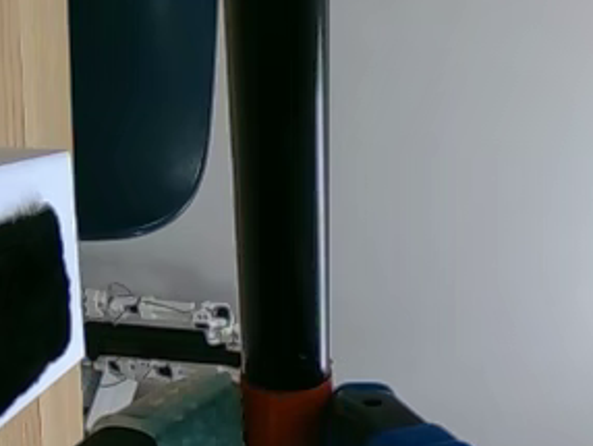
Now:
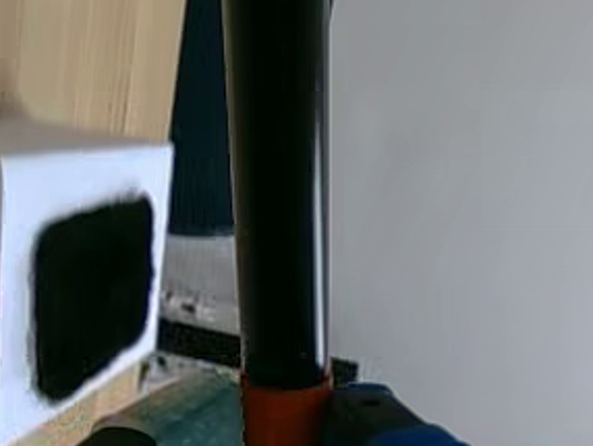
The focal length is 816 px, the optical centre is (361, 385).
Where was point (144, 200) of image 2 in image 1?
[47, 211]
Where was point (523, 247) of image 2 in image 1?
[454, 201]
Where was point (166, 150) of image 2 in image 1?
[64, 158]
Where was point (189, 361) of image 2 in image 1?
[141, 362]
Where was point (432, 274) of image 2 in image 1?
[368, 240]
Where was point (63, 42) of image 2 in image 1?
out of view
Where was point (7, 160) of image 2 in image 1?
out of view
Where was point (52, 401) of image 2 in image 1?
out of view
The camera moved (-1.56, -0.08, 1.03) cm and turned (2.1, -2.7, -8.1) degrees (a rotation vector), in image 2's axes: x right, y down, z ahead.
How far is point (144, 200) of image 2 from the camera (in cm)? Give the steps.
Match in image 1: (47, 211)
Lens distortion: small
Corrected for the turn = (47, 211) rotated by (-2.1, 2.7, 8.1) degrees = (117, 206)
Shift in x = 117 - 144 = -27 px
Pixels from centre = 117 - 361 = -244 px
Depth = (focal length × move right - pixels from centre × move ahead) / shift = (816 × (-1.56) - (-244) × 1.03) / (-27) = (-1272.96 - (-251.32)) / (-27) = -1021.64 / (-27) = 37.8 cm
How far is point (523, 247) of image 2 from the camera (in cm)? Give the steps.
Match in image 1: (454, 201)
Lens distortion: small
Corrected for the turn = (454, 201) rotated by (-2.1, 2.7, 8.1) degrees = (515, 248)
Shift in x = 515 - 523 = -8 px, too small to triangulate
Depth by eye ≈ 163.3 cm
